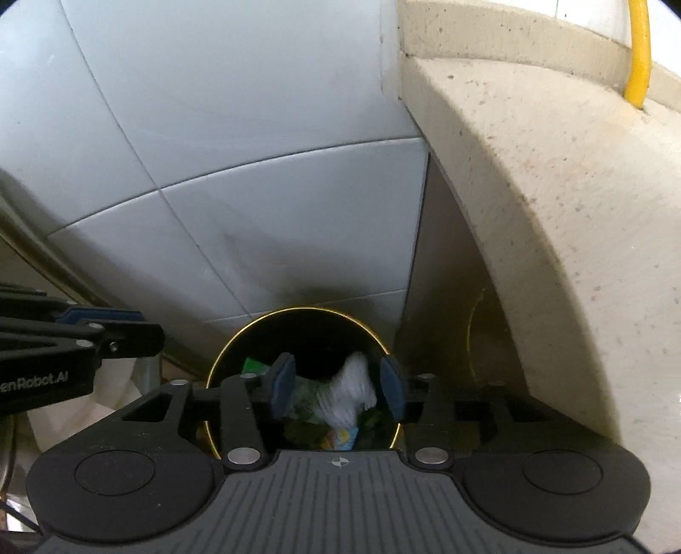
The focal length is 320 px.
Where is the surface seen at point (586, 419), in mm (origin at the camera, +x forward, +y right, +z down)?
(64, 69, 36)

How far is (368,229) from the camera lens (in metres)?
0.308

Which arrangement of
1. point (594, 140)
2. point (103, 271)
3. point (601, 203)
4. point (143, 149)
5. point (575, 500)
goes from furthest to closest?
point (103, 271) > point (143, 149) > point (594, 140) > point (601, 203) > point (575, 500)

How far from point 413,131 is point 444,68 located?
7.9 centimetres

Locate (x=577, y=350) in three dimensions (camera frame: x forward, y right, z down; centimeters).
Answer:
(7.0, 6.6, 1.7)

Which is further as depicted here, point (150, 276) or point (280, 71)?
point (150, 276)

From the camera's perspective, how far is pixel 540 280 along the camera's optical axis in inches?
3.44

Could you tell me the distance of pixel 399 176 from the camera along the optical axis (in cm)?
25.6

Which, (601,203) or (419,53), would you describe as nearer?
(601,203)

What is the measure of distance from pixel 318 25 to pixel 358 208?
0.167m

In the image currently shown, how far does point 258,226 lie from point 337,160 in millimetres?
99

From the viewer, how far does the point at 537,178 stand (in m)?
0.089

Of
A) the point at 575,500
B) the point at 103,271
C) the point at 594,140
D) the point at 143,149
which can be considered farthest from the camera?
the point at 103,271

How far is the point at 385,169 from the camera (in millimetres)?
248

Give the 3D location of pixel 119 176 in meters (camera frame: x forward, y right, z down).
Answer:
(0.204, -0.184, -0.094)

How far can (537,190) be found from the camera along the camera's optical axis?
0.282 ft

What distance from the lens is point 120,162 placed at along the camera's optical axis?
0.194 m

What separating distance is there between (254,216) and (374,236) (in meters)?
0.120

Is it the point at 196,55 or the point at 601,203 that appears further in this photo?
the point at 196,55

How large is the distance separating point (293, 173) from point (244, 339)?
0.681 ft

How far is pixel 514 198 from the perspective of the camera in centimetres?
9.5

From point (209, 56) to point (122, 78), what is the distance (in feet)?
0.212

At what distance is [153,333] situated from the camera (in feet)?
0.476
